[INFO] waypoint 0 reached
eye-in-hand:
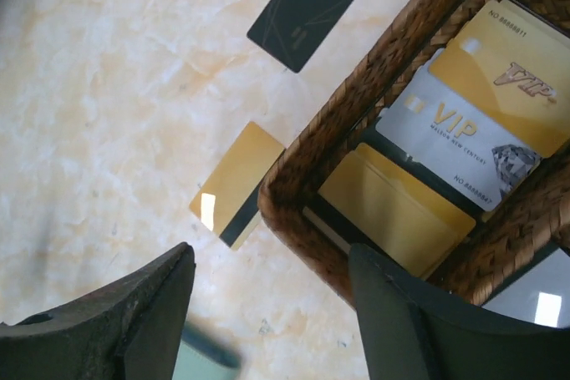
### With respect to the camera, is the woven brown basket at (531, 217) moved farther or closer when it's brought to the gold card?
Farther.

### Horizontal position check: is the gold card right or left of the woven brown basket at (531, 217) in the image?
Left.

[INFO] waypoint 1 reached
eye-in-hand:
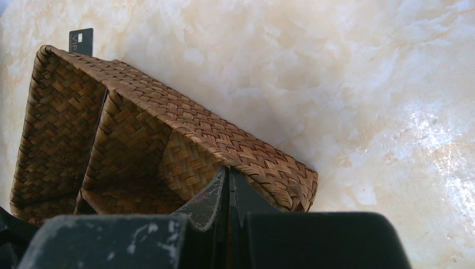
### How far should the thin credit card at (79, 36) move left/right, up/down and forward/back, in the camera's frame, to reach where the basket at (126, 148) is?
Right by 11.0 cm, down by 14.4 cm, back by 10.1 cm.

